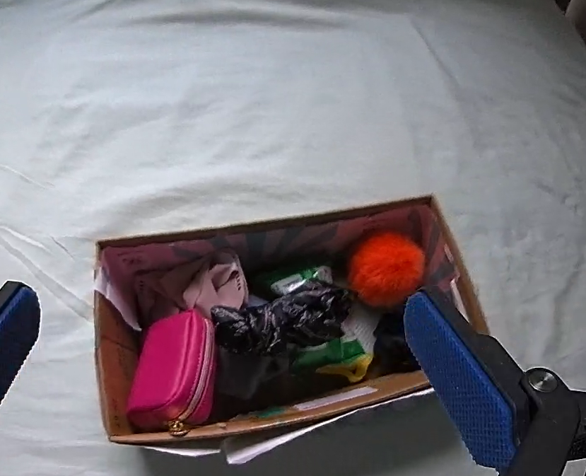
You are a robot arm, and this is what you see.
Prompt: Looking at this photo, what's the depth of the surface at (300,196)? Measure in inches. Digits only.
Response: 19.3

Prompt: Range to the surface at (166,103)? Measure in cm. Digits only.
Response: 52.8

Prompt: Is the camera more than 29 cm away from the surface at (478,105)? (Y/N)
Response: Y.

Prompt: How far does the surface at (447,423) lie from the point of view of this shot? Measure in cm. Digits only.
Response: 39.2

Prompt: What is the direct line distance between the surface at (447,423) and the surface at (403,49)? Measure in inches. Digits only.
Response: 20.5

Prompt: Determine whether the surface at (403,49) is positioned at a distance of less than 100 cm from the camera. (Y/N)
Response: Y.

